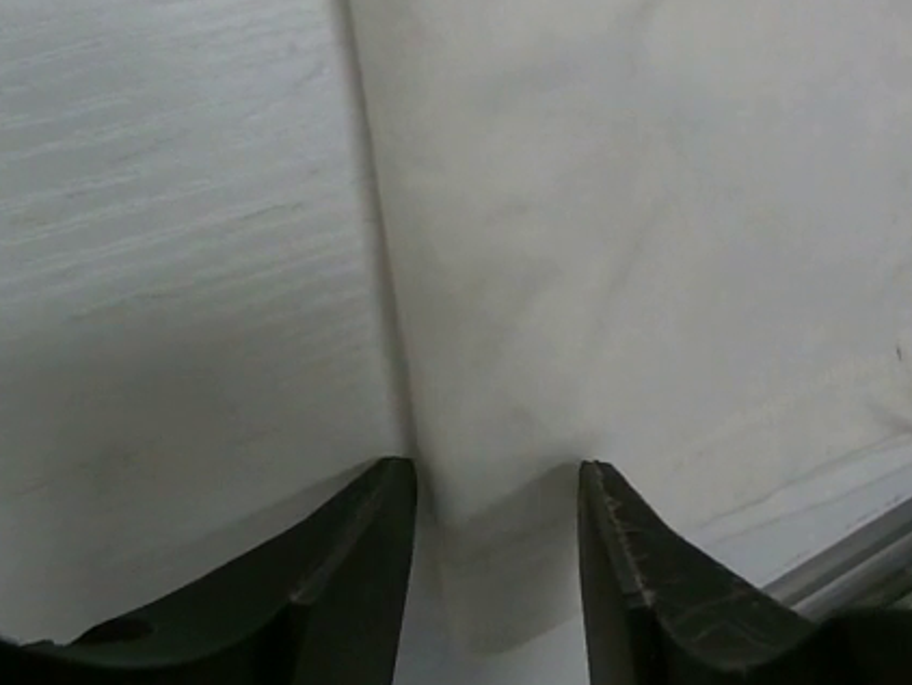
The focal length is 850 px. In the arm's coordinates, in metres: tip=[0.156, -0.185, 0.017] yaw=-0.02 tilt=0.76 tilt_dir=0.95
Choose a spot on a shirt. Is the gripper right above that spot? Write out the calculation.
Shirt: pixel (668, 182)
Going straight down, the gripper lands at: (478, 469)
Error right in the picture ~ 0.039 m
Error up in the picture ~ 0.050 m
Picture right, in the arm's axes = (cos(yaw), sin(yaw)) = (cos(-0.02), sin(-0.02)) = (1.000, -0.020)
Picture up, in the arm's axes = (-sin(yaw), cos(yaw)) = (0.020, 1.000)
Move = error right * picture right + error up * picture up = 0.039 * (1.000, -0.020) + 0.050 * (0.020, 1.000) = (0.040, 0.049) m
New position = tip + move = (0.156, -0.185) + (0.040, 0.049) = (0.196, -0.136) m
Length of the move = sqrt(0.040**2 + 0.049**2) = 0.063 m
Lined up (within 0.02 m)? 0.063 >= 0.02, so no
